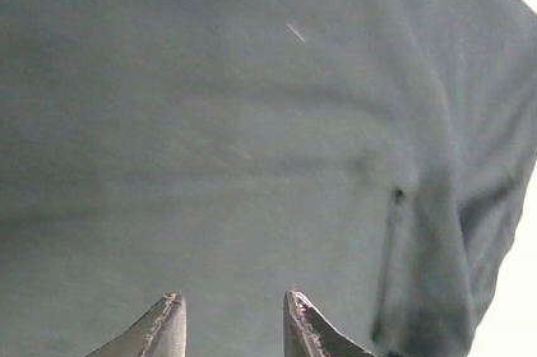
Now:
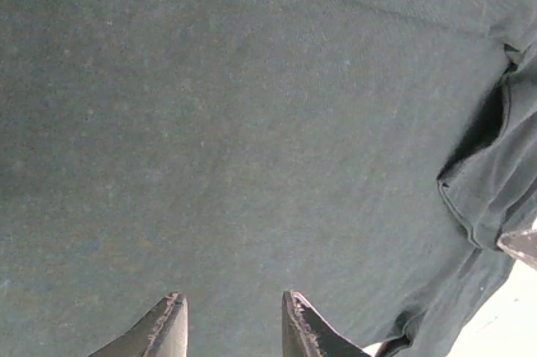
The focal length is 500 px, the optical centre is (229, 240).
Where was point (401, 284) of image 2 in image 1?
out of view
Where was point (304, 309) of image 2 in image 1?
on the gripper
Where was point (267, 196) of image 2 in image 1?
out of view
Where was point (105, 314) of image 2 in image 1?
out of view
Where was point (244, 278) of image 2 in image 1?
out of view
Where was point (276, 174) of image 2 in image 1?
out of view
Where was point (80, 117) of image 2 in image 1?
out of view
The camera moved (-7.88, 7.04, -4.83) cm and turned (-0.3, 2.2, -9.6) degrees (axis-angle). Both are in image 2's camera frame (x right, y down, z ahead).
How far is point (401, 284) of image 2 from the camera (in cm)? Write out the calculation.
Match in image 1: out of view, so can't triangulate
Depth ≈ 41.4 cm
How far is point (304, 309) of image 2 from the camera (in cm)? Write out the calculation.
Match in image 1: it moves with the camera, so can't triangulate
Depth ≈ 12.8 cm
